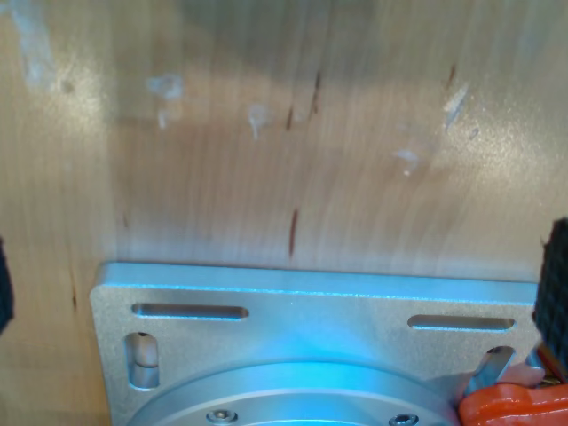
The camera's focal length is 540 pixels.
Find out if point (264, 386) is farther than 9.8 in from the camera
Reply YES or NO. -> NO
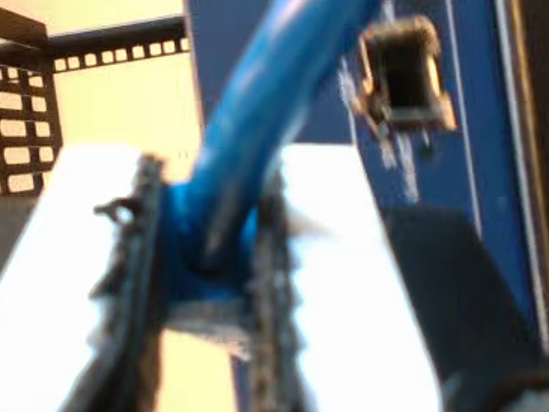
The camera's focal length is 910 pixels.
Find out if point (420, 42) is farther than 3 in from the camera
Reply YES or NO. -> YES
